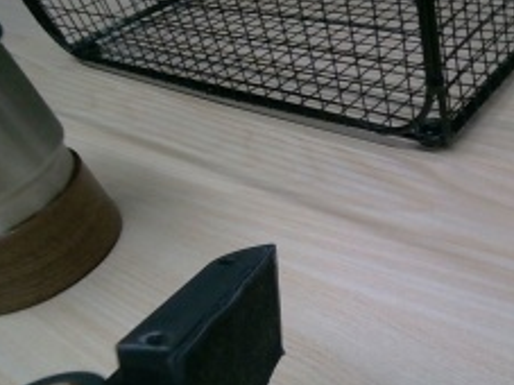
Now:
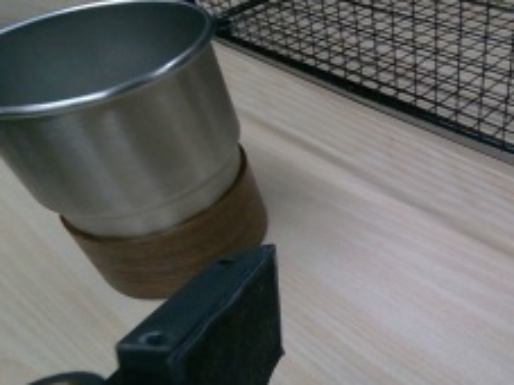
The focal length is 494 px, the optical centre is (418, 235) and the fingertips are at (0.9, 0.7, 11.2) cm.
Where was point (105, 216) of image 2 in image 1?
out of view
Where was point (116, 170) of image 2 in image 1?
out of view
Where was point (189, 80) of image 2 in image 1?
out of view
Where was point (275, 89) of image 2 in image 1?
[140, 102]
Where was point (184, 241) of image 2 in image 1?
[13, 249]
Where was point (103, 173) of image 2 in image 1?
out of view
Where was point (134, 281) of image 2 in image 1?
out of view
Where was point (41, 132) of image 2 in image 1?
out of view
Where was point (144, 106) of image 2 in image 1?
out of view
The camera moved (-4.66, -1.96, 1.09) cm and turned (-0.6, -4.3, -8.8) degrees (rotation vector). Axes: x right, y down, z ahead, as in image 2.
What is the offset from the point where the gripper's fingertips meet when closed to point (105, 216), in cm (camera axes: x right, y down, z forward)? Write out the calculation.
Match in image 1: out of view, so can't triangulate
Depth by eye: about 15.5 cm
Right of the camera = (x - centre x) * depth / focal length = (105 - 418) * 15.5 / 494 = -9.8 cm
Down from the camera = (y - centre y) * depth / focal length = (216 - 235) * 15.5 / 494 = -0.6 cm
From the fingertips = (right, down, depth) - fingertips = (-9.8, -0.6, 15.5) - (0.9, 0.7, 11.2) = (-10.7, -1.3, 4.3) cm
Is that point where the fingertips would close? no
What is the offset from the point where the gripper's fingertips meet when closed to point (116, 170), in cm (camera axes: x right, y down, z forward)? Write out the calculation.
Match in image 1: out of view, so can't triangulate
Depth by eye: about 14.4 cm
Right of the camera = (x - centre x) * depth / focal length = (116 - 418) * 14.4 / 494 = -8.8 cm
Down from the camera = (y - centre y) * depth / focal length = (170 - 235) * 14.4 / 494 = -1.9 cm
From the fingertips = (right, down, depth) - fingertips = (-8.8, -1.9, 14.4) - (0.9, 0.7, 11.2) = (-9.7, -2.6, 3.2) cm
Is that point where the fingertips would close? no
